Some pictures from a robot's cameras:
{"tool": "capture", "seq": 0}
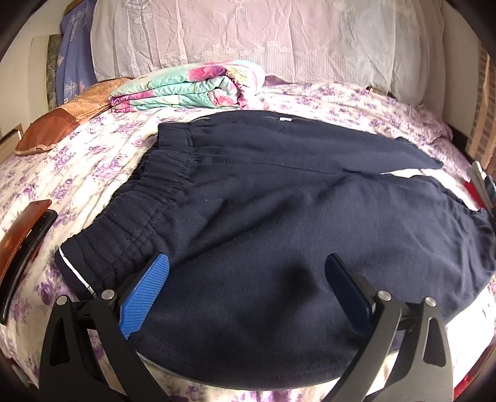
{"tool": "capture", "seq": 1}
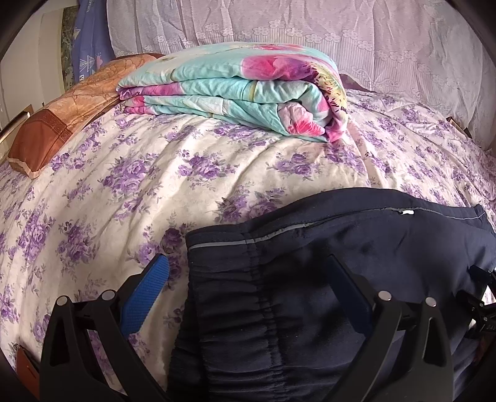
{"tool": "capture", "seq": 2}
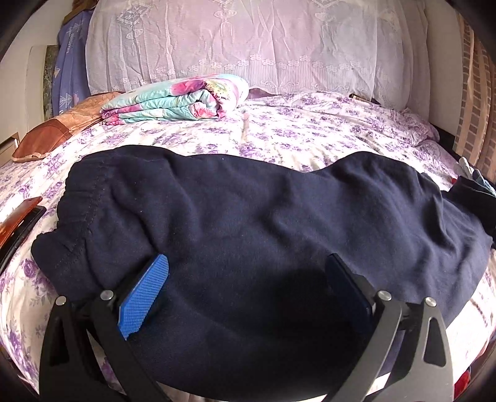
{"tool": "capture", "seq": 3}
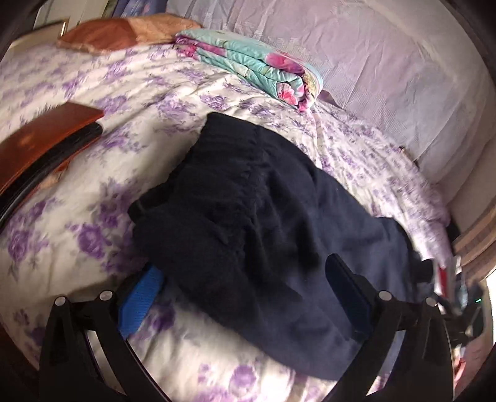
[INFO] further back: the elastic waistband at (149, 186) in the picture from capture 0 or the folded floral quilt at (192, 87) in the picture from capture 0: The folded floral quilt
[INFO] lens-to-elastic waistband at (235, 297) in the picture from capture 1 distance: 9.8 centimeters
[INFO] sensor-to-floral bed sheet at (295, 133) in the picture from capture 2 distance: 42.9 centimeters
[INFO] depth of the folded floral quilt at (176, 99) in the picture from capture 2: 43.5 centimeters
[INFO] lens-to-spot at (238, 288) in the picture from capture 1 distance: 10.2 centimeters
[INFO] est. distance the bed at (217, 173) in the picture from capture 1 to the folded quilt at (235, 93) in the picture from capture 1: 14.2 centimeters
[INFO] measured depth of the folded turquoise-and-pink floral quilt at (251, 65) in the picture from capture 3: 39.4 centimeters
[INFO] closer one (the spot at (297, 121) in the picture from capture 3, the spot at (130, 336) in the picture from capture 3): The spot at (130, 336) in the picture from capture 3
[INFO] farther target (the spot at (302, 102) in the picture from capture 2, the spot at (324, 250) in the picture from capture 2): The spot at (302, 102) in the picture from capture 2
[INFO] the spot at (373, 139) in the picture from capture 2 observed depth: 50.4 centimeters
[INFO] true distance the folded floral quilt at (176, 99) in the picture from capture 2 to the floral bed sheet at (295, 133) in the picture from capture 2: 32.4 centimeters
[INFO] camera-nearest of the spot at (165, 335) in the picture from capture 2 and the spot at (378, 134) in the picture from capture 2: The spot at (165, 335) in the picture from capture 2
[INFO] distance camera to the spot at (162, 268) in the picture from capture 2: 9.5 centimeters
